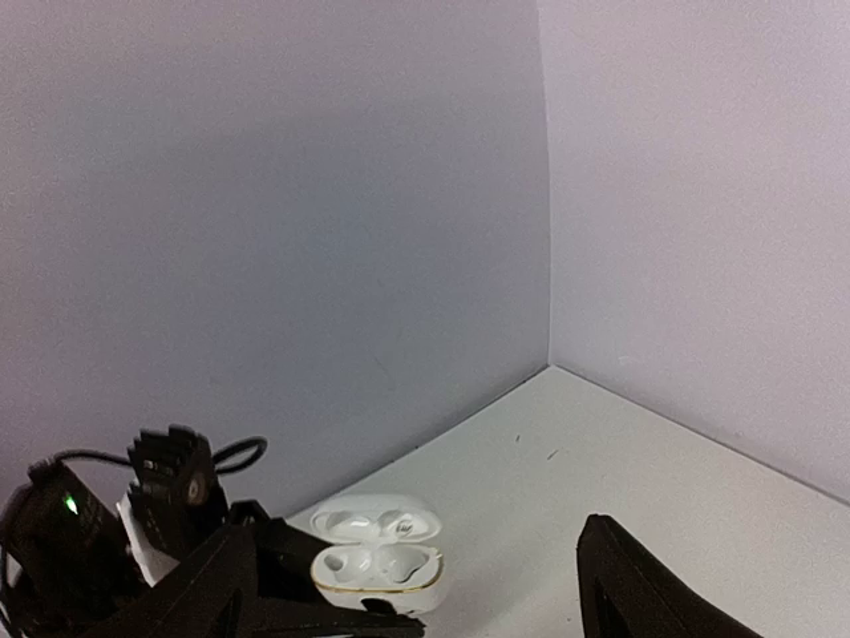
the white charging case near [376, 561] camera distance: 6 in
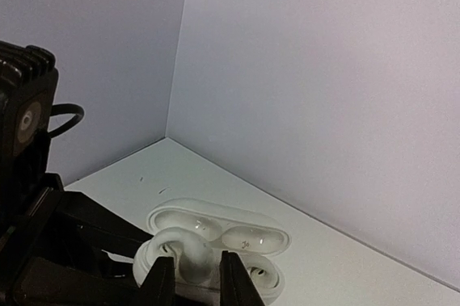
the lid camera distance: 4 in
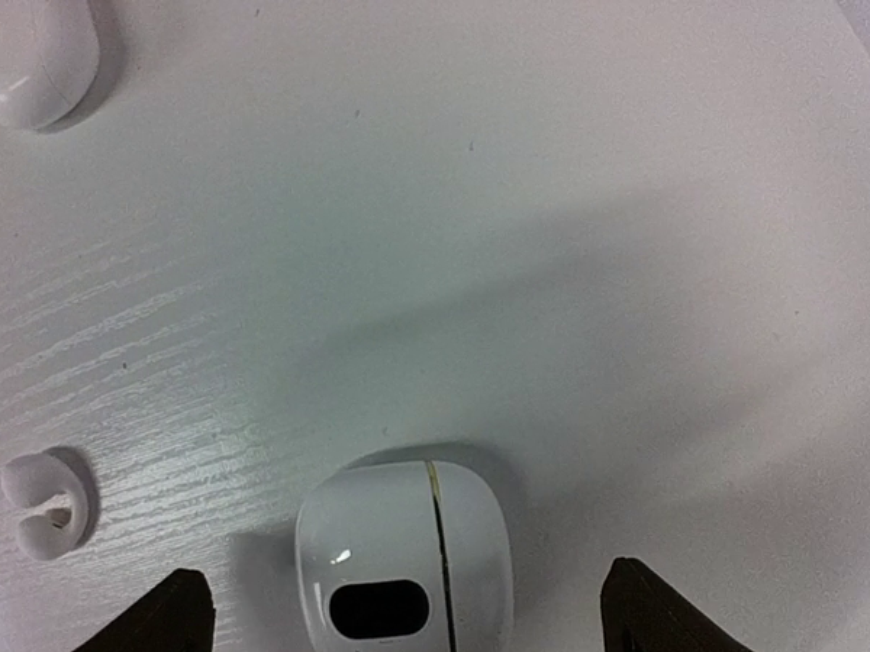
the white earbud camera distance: 4 in
